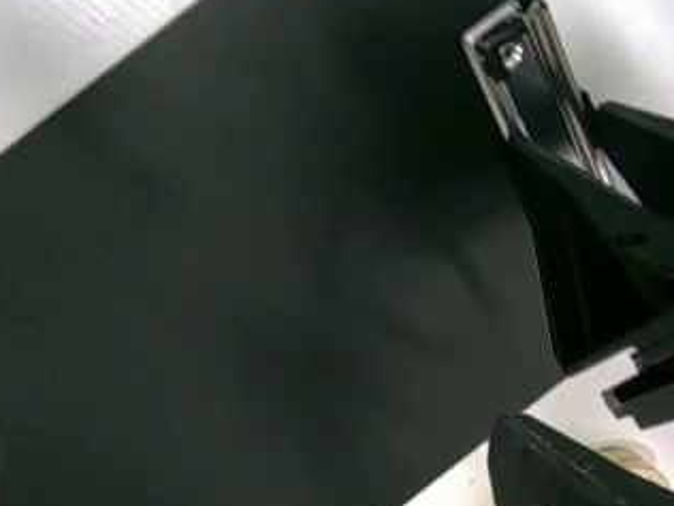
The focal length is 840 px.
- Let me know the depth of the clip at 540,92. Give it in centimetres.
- Roughly 28.9 centimetres
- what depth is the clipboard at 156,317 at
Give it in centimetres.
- Roughly 26.3 centimetres
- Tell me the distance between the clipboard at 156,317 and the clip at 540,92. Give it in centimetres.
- Roughly 14.7 centimetres
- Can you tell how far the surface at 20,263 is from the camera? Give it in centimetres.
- Roughly 23.8 centimetres
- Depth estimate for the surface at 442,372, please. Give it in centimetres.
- Roughly 32.5 centimetres
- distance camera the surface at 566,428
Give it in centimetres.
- Roughly 37.0 centimetres
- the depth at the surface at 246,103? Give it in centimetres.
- Roughly 25.0 centimetres
